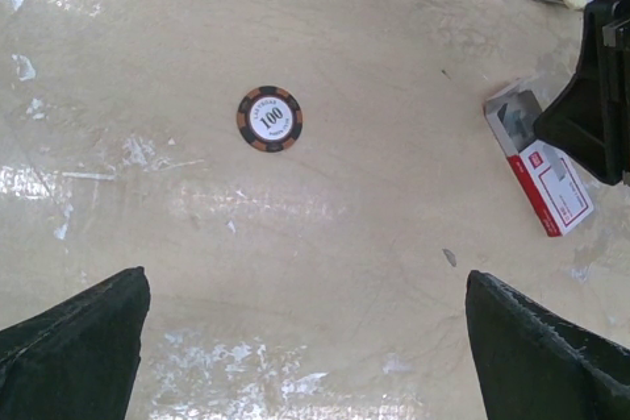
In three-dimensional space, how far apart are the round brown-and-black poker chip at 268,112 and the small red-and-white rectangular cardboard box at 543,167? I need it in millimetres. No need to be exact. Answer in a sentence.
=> Measured point to point, the round brown-and-black poker chip at 268,112 and the small red-and-white rectangular cardboard box at 543,167 are 196 mm apart.
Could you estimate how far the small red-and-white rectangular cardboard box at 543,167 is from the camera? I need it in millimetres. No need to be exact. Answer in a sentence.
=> Measured from the camera, the small red-and-white rectangular cardboard box at 543,167 is 394 mm away.
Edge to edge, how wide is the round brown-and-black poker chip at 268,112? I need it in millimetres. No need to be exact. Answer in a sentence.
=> The width across the round brown-and-black poker chip at 268,112 works out to 40 mm.
